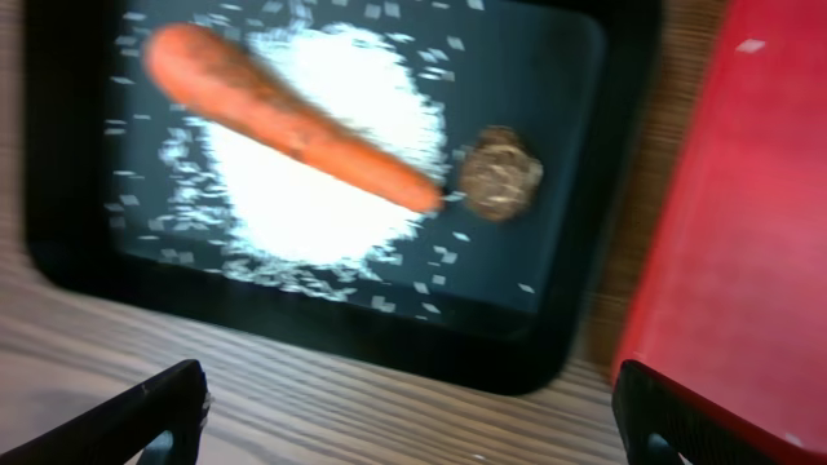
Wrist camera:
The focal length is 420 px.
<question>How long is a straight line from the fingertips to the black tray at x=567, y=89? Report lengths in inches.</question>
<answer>Approximately 6.4 inches</answer>
